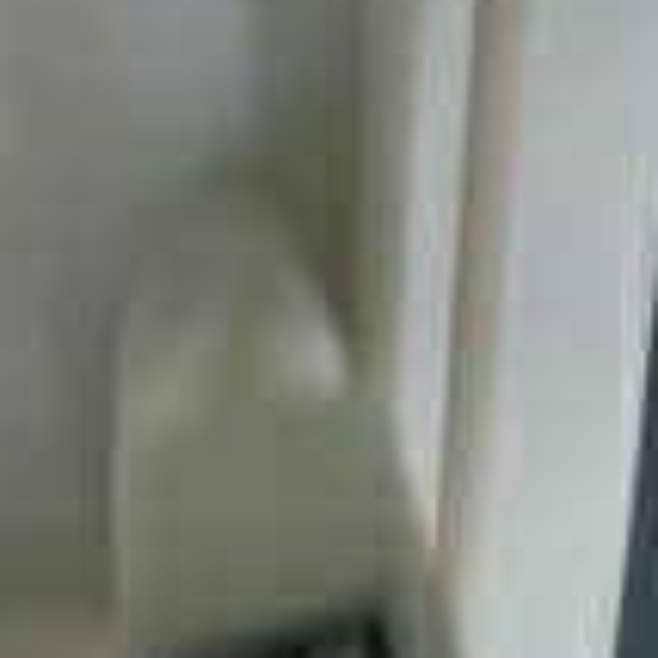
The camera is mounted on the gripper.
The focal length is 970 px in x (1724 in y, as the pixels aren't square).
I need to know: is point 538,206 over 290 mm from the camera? No
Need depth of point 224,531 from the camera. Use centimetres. 9.8 cm
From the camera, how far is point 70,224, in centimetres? 13.8 cm
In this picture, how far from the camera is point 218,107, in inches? 5.5 in
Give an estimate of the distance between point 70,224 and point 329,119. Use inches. 1.5 in
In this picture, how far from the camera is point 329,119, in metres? 0.144 m
